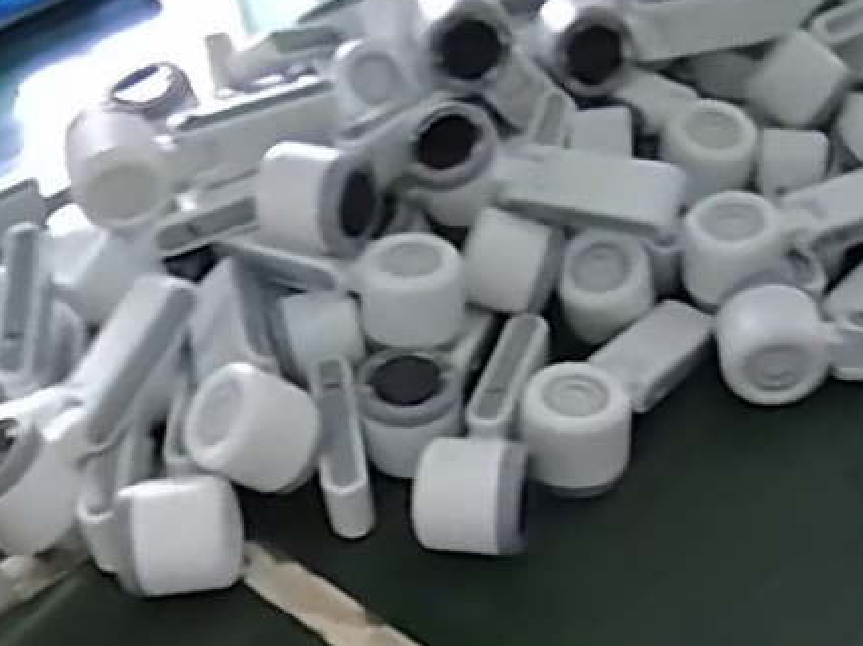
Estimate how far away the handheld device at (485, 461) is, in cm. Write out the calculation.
Edges: (511, 317), (479, 556)
Real size ≈ 13.3 cm
Size in pixels = √((511 − 479)² + (556 − 317)²) = 241 px
Focal length ≈ 1170 px
Depth = focal length × real size / size in pixels = 1170 × 13.3 / 241 = 64.6 cm
